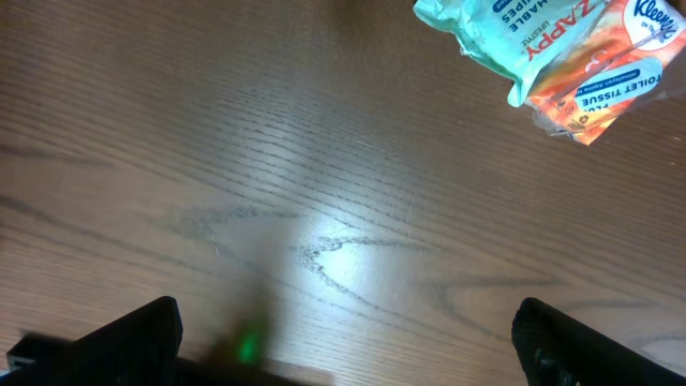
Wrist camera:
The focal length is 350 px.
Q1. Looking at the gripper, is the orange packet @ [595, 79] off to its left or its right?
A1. Looks like right.

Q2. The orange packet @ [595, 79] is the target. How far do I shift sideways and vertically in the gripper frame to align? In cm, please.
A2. It's 13.5 cm to the right and 4.6 cm up.

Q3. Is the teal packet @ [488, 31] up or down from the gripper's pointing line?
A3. In the gripper's frame, the vertical direction toward the teal packet @ [488, 31] is up.

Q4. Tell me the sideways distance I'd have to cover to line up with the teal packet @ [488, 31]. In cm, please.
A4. Probably 7.3 cm to the right.

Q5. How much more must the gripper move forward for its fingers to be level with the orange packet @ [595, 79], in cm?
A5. Close to 12.4 cm.

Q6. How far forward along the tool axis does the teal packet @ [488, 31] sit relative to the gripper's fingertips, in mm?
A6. 125 mm ahead.

